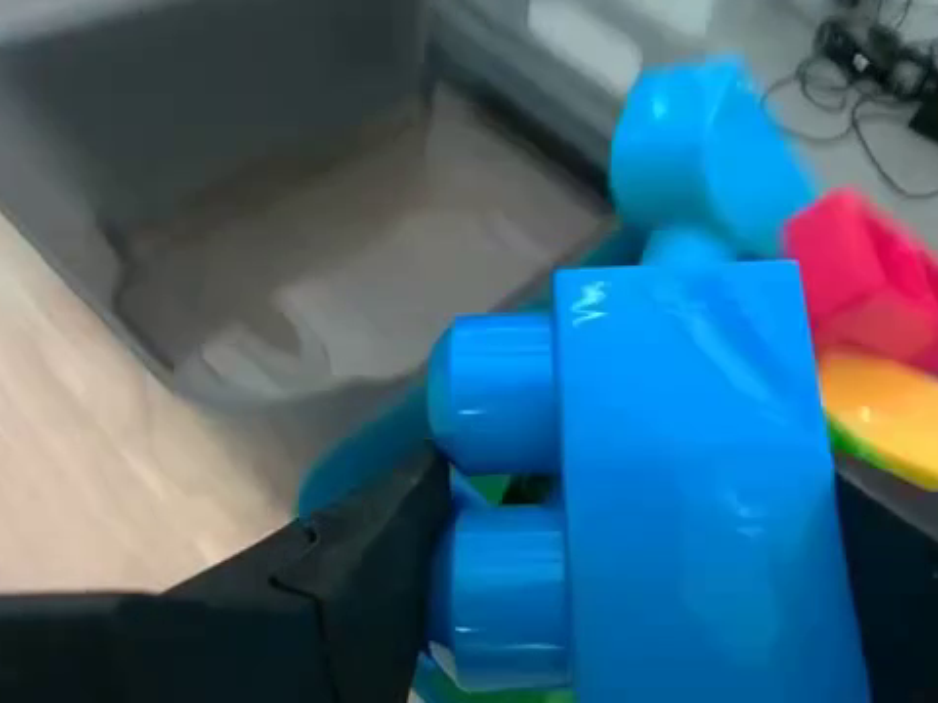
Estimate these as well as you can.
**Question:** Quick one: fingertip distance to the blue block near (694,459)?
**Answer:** 0.024 m

